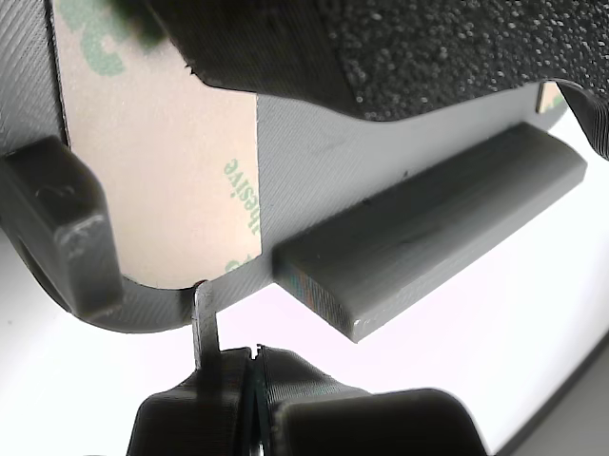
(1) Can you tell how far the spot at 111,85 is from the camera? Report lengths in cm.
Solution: ~7.7 cm
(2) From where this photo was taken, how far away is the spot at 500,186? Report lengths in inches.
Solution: ~5.5 in
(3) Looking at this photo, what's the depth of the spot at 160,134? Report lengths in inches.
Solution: ~3.4 in
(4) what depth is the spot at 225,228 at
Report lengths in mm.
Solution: ~104 mm
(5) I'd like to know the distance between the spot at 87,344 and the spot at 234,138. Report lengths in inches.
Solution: ~3.7 in
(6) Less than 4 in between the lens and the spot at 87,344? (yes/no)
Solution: No
